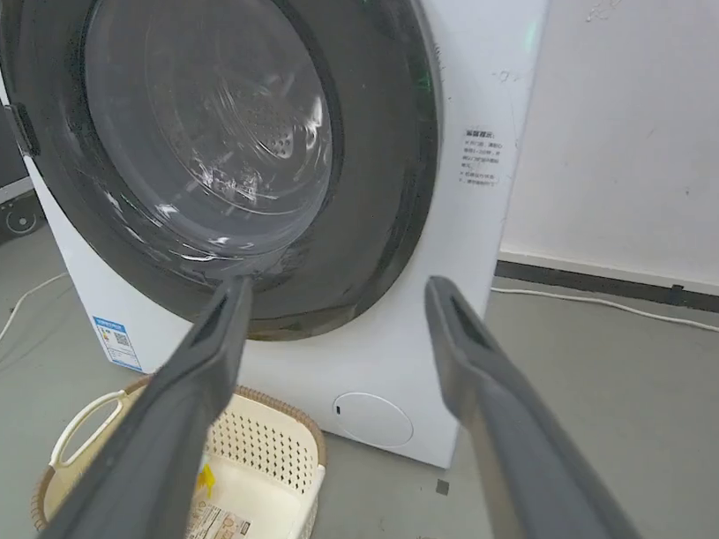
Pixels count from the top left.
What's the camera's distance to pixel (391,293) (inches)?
18
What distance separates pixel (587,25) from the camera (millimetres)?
728
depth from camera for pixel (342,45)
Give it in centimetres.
32
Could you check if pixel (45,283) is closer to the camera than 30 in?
No.
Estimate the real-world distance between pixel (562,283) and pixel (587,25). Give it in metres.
0.51
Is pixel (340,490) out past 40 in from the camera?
No.
